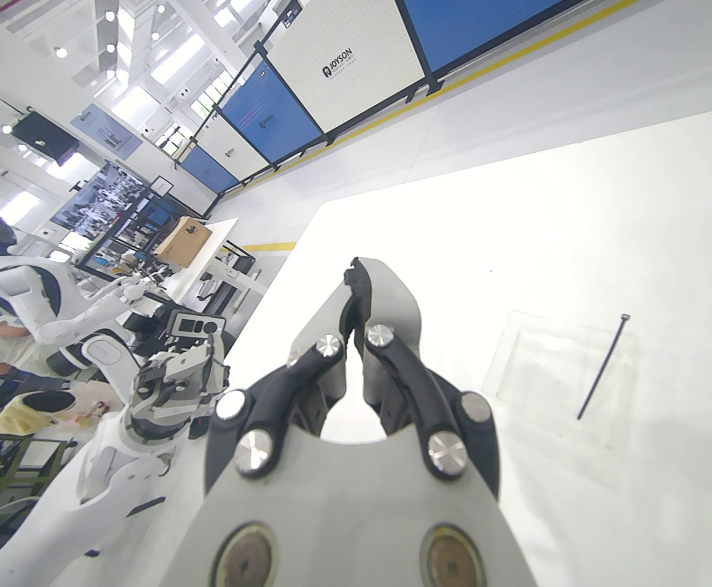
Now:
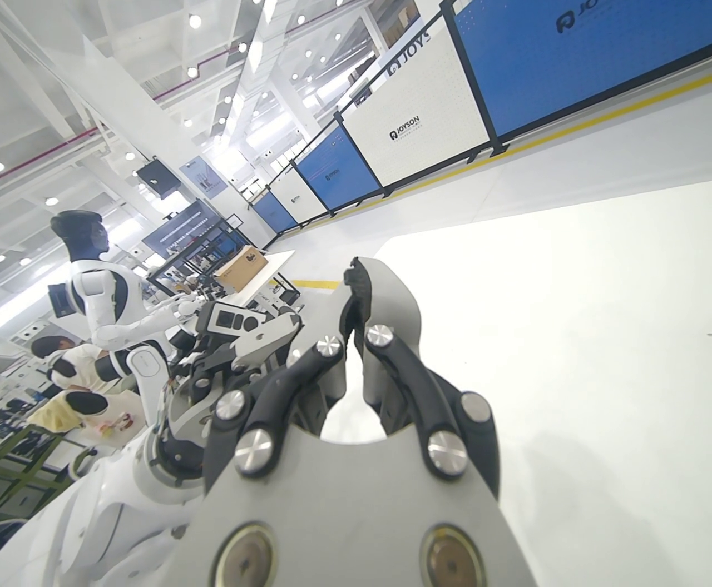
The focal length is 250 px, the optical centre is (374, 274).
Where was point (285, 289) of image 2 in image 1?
[238, 256]
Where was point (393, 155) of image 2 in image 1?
[330, 95]
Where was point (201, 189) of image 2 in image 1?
[108, 149]
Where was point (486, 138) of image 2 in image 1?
[421, 73]
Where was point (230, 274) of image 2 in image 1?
[172, 250]
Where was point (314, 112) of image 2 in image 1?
[231, 32]
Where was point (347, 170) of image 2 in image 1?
[282, 115]
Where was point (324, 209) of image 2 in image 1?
[265, 162]
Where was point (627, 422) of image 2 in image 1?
[446, 326]
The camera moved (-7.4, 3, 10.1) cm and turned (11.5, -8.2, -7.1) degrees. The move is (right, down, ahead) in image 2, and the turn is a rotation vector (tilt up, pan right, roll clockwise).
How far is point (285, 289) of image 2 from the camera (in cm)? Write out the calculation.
Same point in image 1: (238, 256)
Lens distortion: small
With the camera's turn undone = (238, 256) rotated by (-11.5, 8.2, 7.1) degrees = (281, 292)
Shift in x = 281 - 285 = -4 px, too small to triangulate
Depth ≈ 280.9 cm
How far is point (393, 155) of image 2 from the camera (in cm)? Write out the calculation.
Same point in image 1: (330, 95)
Lens distortion: small
With the camera's turn undone = (330, 95) rotated by (-11.5, 8.2, 7.1) degrees = (386, 162)
Shift in x = 386 - 393 = -7 px, too small to triangulate
Depth ≈ 279.0 cm
